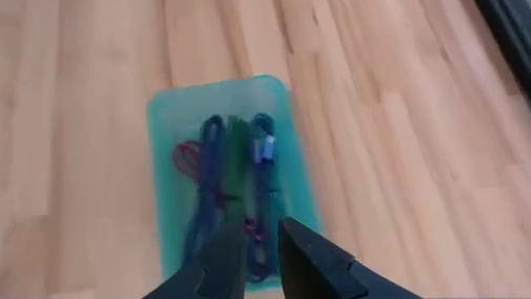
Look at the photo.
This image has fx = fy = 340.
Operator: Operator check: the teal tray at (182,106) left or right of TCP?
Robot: Easy: left.
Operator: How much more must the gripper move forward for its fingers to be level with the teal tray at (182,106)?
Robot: Something like 11.8 inches.
